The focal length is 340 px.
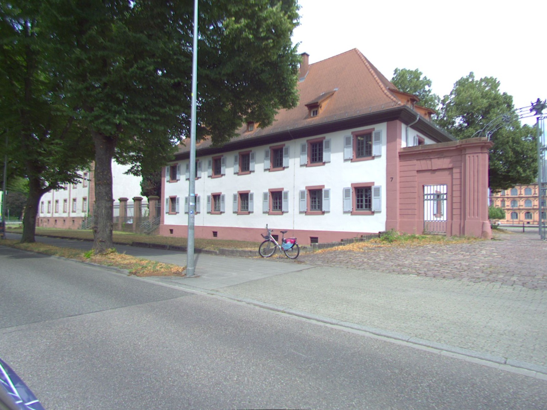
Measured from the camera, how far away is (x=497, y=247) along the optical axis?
1239cm

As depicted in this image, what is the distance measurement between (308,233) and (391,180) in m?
6.06

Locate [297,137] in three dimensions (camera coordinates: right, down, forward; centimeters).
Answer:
(154, -429, 2212)

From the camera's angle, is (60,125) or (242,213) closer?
(60,125)

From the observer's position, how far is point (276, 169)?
76.4 feet

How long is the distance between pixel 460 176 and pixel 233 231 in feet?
51.5

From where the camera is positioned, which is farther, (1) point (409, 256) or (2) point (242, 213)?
(2) point (242, 213)

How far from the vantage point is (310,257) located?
452 inches

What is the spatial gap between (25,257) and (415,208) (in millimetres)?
17283

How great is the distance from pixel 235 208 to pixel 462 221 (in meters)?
15.4

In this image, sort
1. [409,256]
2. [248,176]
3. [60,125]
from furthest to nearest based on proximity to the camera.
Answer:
[248,176] → [60,125] → [409,256]

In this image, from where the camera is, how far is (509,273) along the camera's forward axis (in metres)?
8.01

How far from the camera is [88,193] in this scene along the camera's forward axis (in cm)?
4535

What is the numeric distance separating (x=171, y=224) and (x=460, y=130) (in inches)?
1098

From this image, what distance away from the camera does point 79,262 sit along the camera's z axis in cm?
1099

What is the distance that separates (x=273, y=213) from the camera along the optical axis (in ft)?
76.3

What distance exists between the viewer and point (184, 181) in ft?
100

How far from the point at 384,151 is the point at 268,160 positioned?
27.7ft

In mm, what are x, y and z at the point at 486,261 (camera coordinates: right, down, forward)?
(5981, 1555, 9570)

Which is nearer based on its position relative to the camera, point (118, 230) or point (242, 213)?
point (242, 213)

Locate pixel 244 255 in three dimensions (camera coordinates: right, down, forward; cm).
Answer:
(-104, 178, 1244)

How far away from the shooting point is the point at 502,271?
324 inches

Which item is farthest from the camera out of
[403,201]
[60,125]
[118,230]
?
[118,230]
